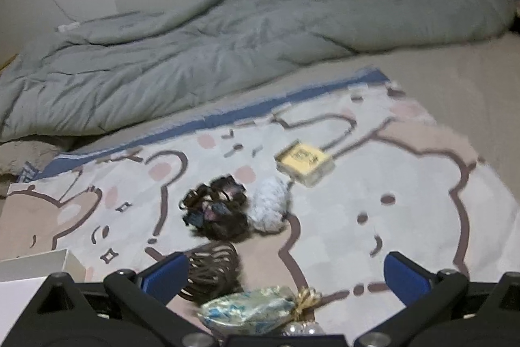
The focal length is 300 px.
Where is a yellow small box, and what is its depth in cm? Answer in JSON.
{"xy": [299, 160], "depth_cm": 43.1}
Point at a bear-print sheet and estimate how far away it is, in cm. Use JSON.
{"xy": [409, 186], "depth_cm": 37.9}
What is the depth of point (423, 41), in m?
0.73
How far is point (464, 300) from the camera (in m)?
0.08
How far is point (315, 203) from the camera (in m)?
0.39
